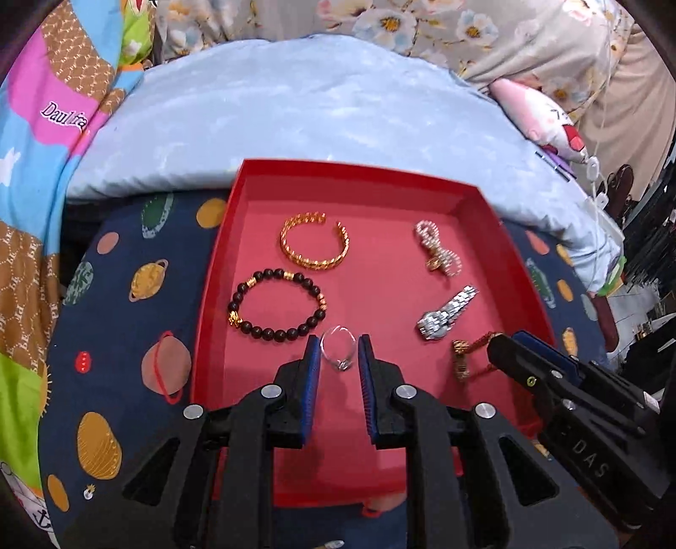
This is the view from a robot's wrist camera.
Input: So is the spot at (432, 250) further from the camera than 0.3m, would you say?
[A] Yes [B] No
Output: B
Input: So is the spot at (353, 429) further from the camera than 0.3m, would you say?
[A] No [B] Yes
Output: A
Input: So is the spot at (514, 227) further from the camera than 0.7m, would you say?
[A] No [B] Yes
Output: A
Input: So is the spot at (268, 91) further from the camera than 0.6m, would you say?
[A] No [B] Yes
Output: A
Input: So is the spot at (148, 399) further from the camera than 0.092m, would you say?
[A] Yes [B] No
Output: A
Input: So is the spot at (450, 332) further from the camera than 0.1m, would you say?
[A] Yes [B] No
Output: A
